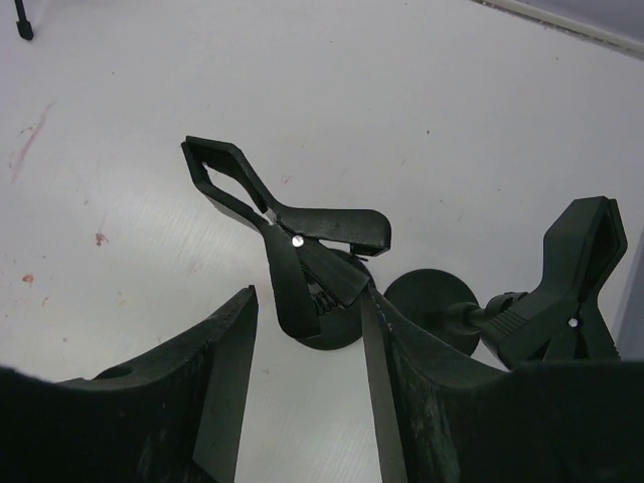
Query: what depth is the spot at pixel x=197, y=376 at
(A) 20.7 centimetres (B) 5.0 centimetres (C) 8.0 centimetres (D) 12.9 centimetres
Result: C
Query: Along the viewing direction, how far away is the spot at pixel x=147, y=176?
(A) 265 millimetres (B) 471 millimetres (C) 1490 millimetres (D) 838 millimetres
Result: B
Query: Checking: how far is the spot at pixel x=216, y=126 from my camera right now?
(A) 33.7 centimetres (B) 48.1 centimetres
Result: B
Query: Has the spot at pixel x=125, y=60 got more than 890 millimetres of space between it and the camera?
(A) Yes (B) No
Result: B
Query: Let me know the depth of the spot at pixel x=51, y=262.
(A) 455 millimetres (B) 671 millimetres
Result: A
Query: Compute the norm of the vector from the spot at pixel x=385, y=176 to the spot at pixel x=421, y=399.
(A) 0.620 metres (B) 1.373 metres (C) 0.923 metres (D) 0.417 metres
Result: D
